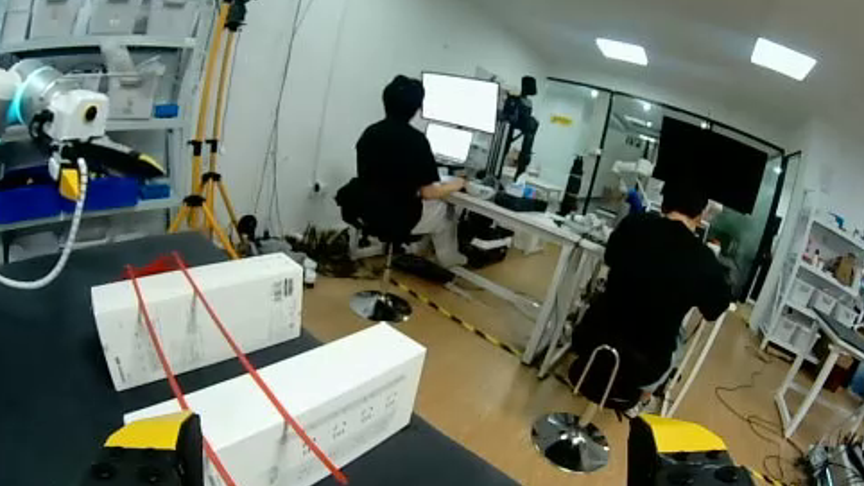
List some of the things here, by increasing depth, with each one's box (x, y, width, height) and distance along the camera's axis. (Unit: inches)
1. white cardboard box: [91, 255, 212, 136]; 17.5 in
2. white storage bin: [108, 61, 57, 57]; 50.5 in
3. white desk: [446, 192, 158, 174]; 65.9 in
4. computer monitor: [423, 72, 75, 61]; 92.8 in
5. computer monitor: [425, 122, 48, 43]; 100.9 in

